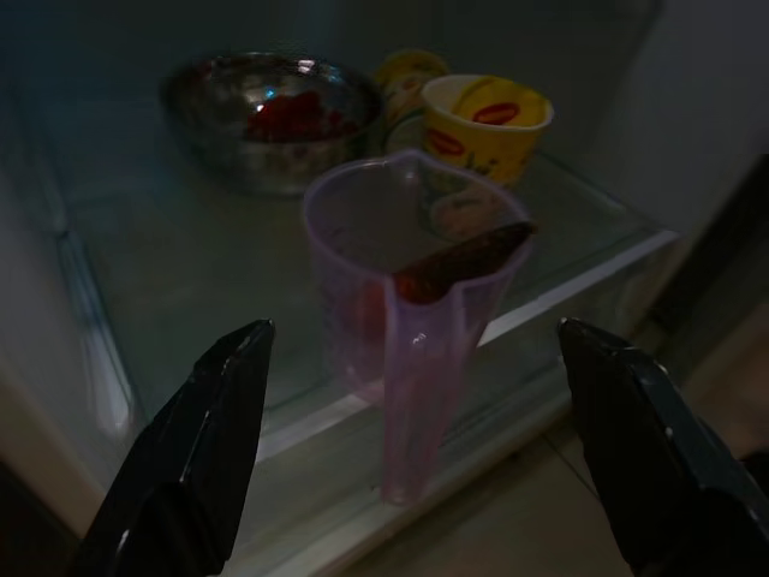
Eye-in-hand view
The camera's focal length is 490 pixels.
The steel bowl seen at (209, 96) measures 6.7 in across.
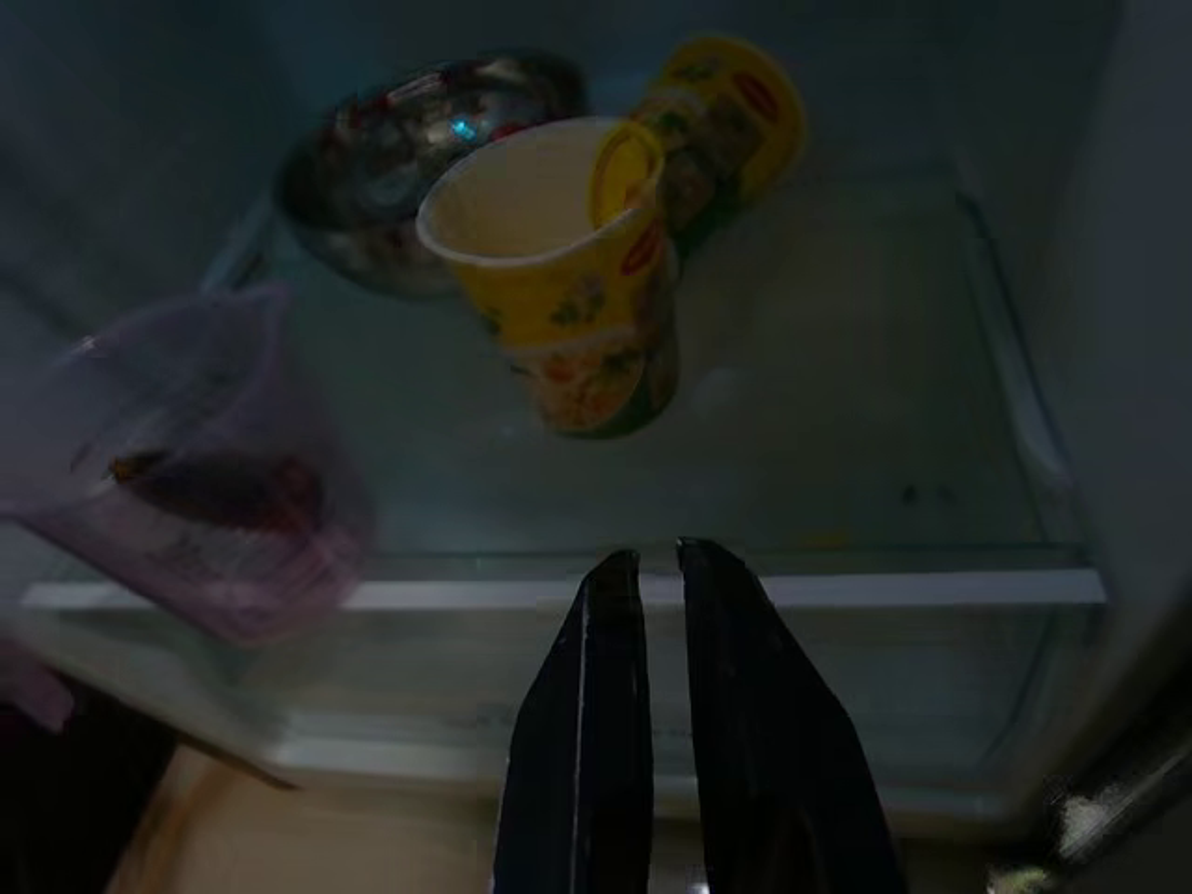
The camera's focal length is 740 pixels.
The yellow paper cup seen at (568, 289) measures 3.0 in across.
